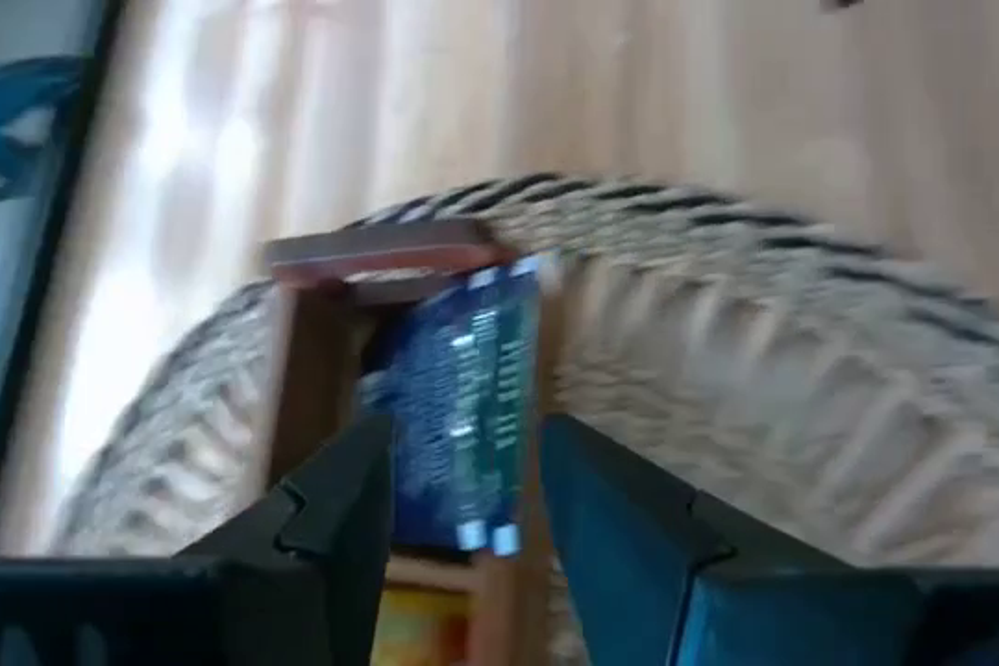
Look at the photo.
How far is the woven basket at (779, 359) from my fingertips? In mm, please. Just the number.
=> 110
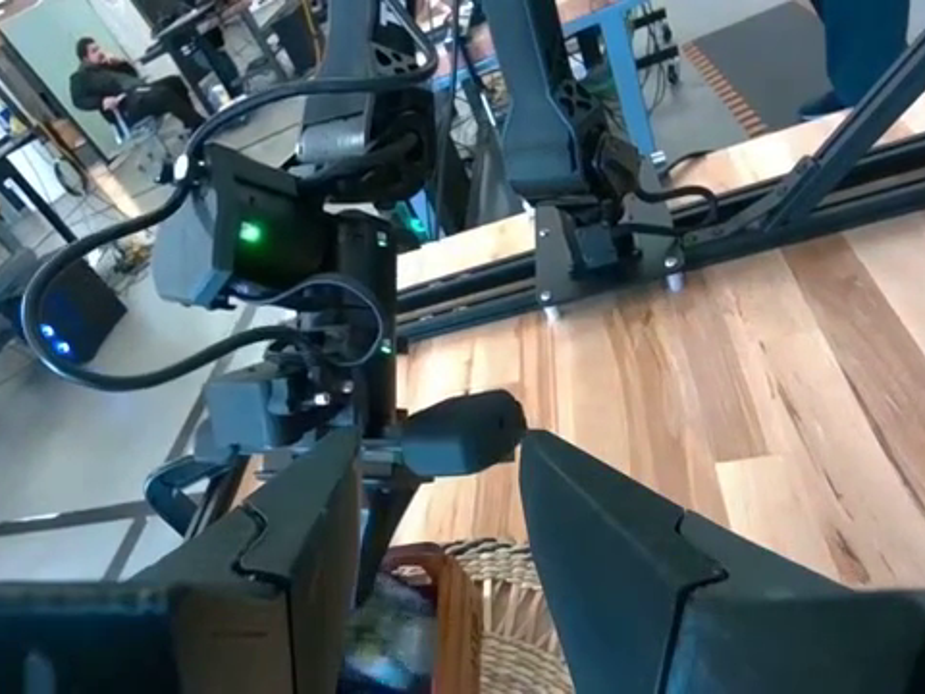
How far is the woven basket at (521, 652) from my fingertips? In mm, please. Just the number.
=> 307
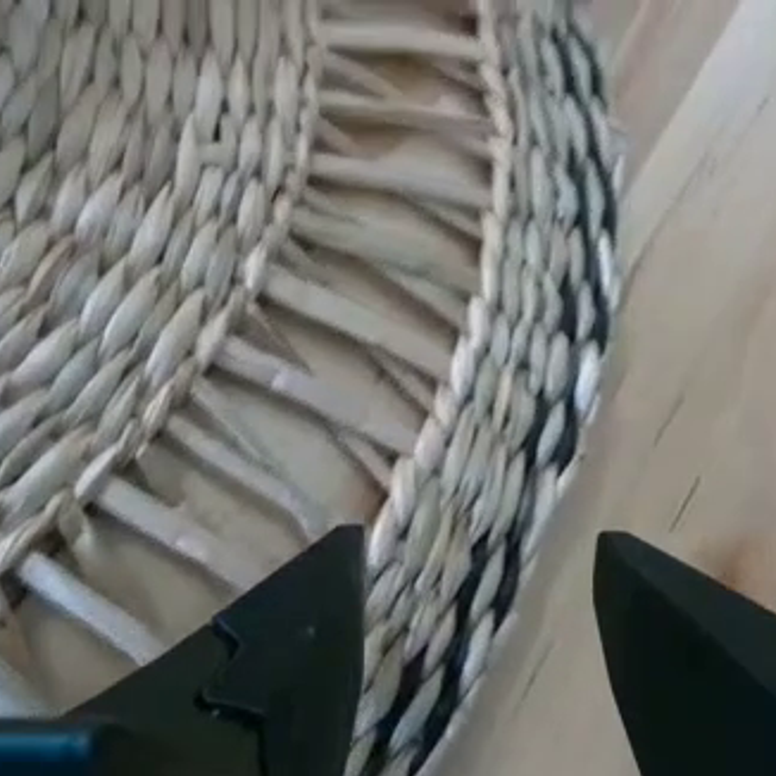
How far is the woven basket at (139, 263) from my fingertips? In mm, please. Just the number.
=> 70
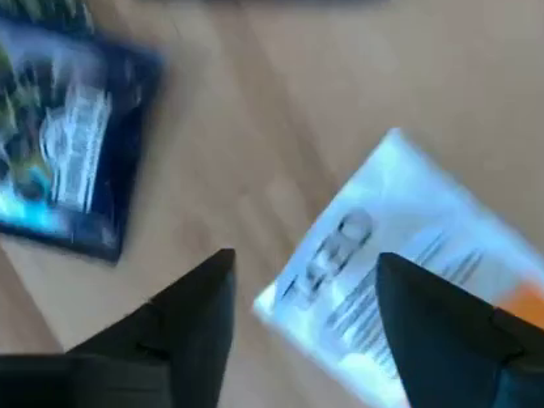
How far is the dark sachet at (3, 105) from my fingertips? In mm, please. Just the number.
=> 100
